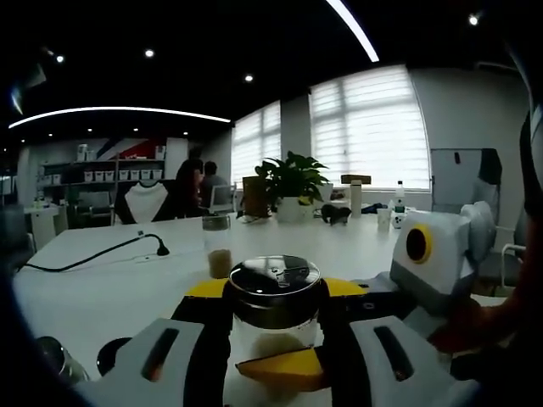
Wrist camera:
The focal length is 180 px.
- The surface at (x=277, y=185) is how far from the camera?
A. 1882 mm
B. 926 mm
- B.
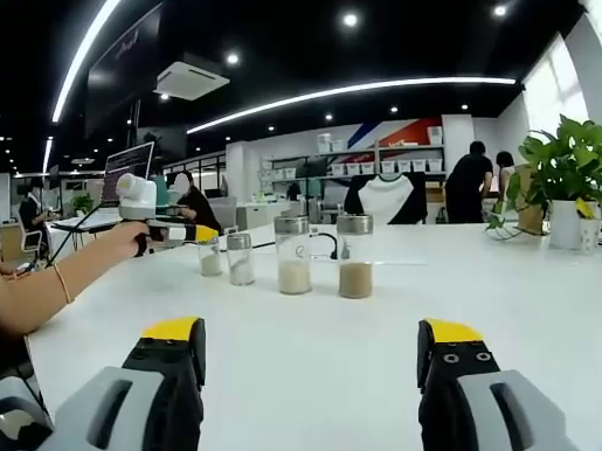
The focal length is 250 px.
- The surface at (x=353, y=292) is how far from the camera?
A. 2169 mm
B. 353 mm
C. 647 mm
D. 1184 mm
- B.
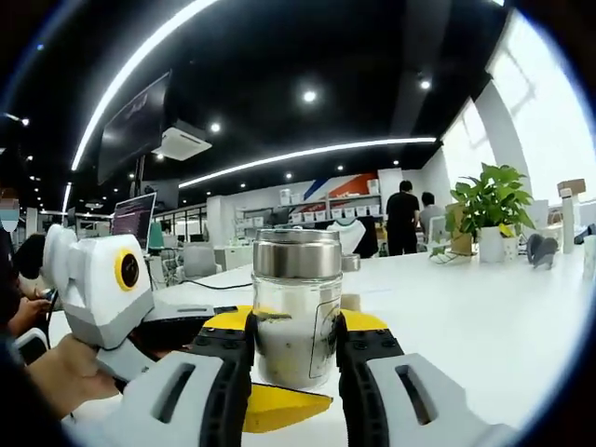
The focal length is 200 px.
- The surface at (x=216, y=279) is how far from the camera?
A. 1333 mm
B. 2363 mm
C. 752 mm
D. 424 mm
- C.
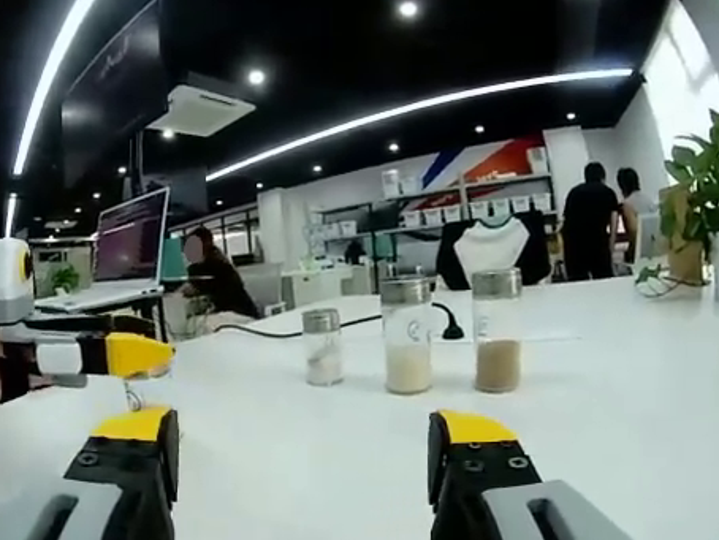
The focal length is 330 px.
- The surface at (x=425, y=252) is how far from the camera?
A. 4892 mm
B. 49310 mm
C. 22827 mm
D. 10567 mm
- A.
